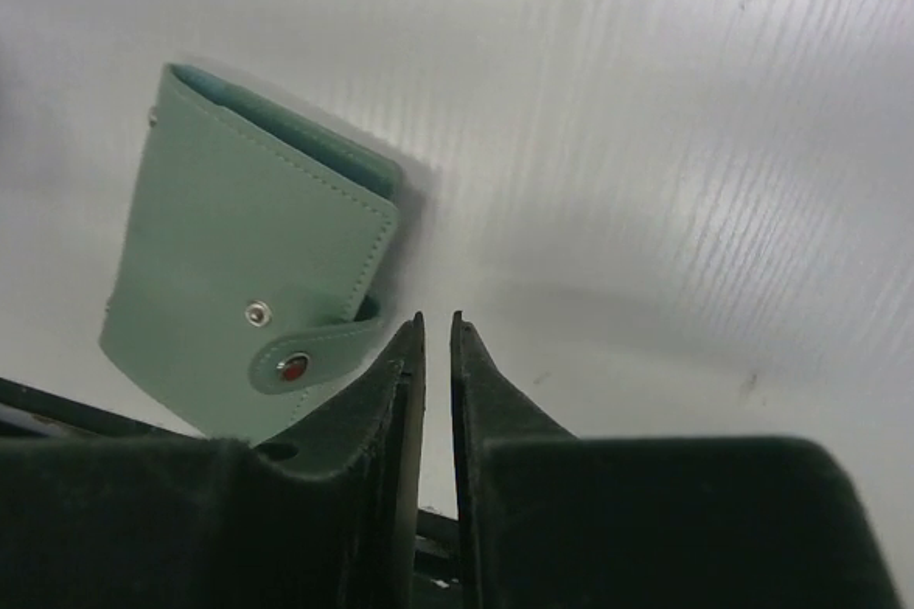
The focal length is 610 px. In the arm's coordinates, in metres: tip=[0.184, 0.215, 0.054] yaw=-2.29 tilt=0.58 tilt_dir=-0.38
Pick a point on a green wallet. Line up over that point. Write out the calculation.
Green wallet: at (243, 306)
Where the gripper would land: (471, 278)
Error right in the image ≈ -0.069 m
Error up in the image ≈ -0.009 m
Image right, in the arm's axes = (cos(yaw), sin(yaw)) = (cos(-2.29), sin(-2.29)) = (-0.659, -0.752)
Image up, in the arm's axes = (-sin(yaw), cos(yaw)) = (0.752, -0.659)
Move = error right × image right + error up × image up = -0.069 × (-0.659, -0.752) + (-0.009) × (0.752, -0.659) = (0.039, 0.058) m
New position = tip + move = (0.184, 0.215) + (0.039, 0.058) = (0.223, 0.273) m
Distance to move = √(0.039² + 0.058²) = 0.070 m
Lined up before the move (within 0.02 m)? 0.070 ≥ 0.02, so no
